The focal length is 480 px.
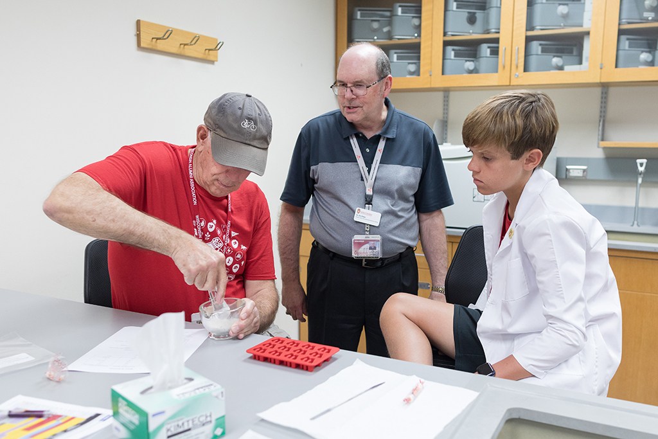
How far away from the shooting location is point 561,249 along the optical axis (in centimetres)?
111

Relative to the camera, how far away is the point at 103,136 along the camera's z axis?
72.9 inches

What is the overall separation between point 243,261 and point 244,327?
40 centimetres

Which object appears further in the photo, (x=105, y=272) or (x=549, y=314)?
(x=105, y=272)

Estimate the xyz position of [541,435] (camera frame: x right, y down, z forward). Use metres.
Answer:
(0.35, 0.35, 0.78)

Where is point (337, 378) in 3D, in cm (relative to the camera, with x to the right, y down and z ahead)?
(1, 29, 88)

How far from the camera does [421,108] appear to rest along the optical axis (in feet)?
11.2

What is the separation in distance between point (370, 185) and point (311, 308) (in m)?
0.60

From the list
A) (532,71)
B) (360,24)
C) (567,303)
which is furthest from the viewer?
(360,24)

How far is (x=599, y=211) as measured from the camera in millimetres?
2939

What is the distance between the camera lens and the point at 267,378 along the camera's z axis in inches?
34.7

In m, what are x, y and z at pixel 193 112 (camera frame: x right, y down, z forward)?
(-0.65, -0.51, 2.29)

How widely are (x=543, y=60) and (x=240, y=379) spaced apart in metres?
2.66

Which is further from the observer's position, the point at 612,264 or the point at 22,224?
the point at 612,264

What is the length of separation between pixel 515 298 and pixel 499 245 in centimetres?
25

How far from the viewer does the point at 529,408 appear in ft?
2.53

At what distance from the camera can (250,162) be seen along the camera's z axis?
1.26 m

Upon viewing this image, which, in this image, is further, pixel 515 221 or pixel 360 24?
pixel 360 24

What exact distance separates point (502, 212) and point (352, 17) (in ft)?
7.76

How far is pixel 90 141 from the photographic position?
5.92ft

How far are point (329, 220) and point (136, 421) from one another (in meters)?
1.37

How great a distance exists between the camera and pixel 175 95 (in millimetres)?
2180

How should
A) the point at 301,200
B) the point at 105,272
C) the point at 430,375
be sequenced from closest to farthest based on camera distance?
the point at 430,375
the point at 105,272
the point at 301,200
